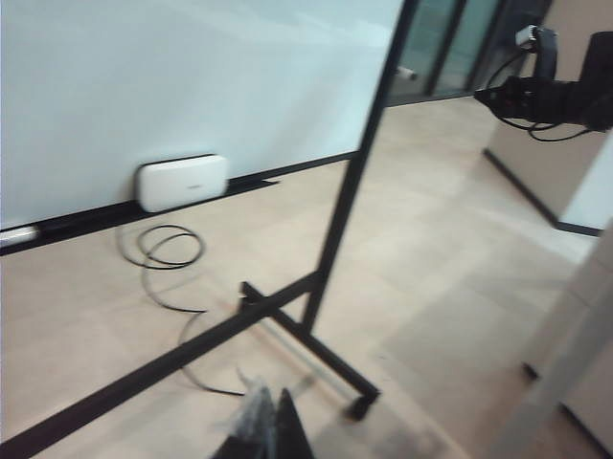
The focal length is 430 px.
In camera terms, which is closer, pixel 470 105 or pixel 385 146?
pixel 385 146

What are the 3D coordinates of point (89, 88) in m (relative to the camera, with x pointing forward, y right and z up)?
(0.444, -0.229, 0.145)

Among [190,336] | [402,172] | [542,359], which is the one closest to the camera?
[190,336]

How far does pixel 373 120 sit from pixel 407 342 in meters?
0.850

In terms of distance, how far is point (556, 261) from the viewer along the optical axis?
7.334ft

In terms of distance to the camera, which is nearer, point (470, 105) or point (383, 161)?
point (383, 161)

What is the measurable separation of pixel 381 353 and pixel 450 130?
308.0 cm

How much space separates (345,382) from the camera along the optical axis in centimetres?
126.3

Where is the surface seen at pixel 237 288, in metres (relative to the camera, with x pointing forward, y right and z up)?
(1.500, -0.268, -0.199)

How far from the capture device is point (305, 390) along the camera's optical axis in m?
1.210

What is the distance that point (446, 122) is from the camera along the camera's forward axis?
4.195 meters

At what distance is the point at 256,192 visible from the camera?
2121 mm

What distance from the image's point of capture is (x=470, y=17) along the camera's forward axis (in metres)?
4.287

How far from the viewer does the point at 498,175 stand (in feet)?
10.541

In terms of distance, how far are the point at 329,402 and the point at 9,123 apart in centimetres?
102.6

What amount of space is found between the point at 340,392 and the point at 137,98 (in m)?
0.997

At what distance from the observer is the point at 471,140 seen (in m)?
3.863

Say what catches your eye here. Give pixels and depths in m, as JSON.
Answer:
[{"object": "eraser", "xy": [181, 182], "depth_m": 0.560}, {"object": "small caster", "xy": [358, 409], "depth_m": 1.158}]
